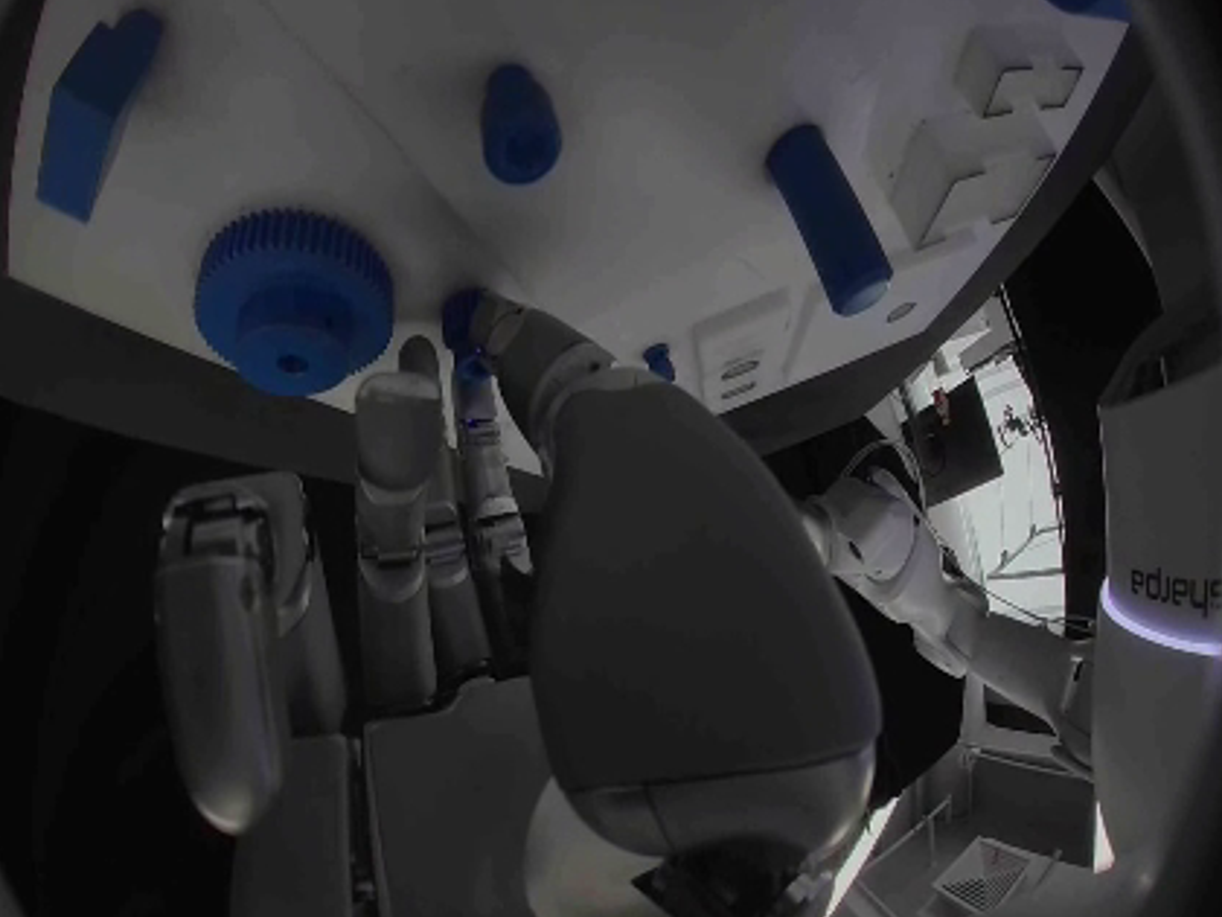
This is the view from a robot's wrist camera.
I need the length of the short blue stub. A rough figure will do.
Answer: Roughly 18 millimetres.
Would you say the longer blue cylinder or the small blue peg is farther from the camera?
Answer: The small blue peg is farther.
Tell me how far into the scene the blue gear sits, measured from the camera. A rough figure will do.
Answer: The depth is 84 millimetres.
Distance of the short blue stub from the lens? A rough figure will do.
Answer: 53 millimetres.
